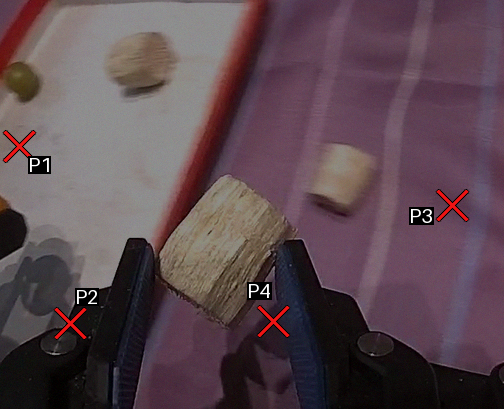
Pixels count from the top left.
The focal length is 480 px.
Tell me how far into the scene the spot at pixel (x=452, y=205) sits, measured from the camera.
20.4 cm
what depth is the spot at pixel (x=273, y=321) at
21.0 cm
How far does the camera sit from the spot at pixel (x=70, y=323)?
8.8 cm
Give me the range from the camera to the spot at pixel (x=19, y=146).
30.1 cm
